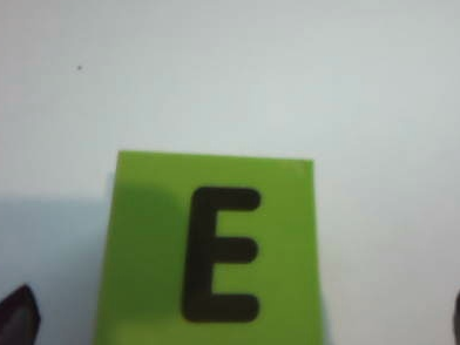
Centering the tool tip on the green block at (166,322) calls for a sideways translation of 1.8 centimetres left.
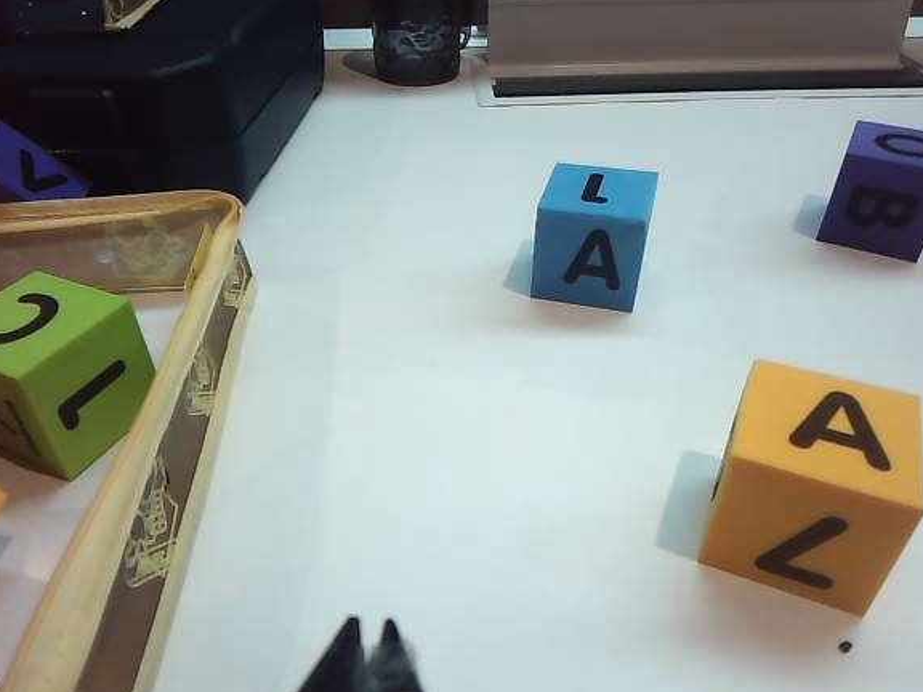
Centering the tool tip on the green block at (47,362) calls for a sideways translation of 12.5 centimetres left.
